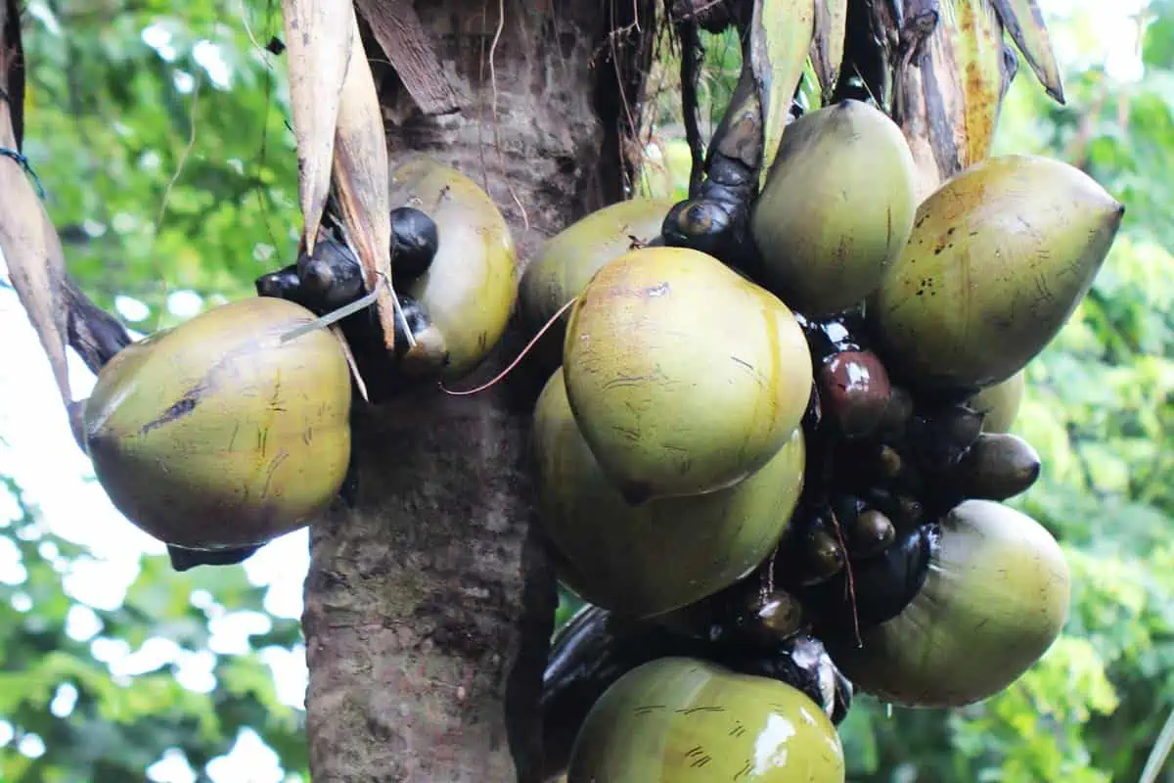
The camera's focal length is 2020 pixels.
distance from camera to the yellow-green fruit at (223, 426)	234 cm
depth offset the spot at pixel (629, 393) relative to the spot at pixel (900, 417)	-36 cm
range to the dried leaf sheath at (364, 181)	247 cm
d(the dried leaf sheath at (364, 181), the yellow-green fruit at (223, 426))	36 cm
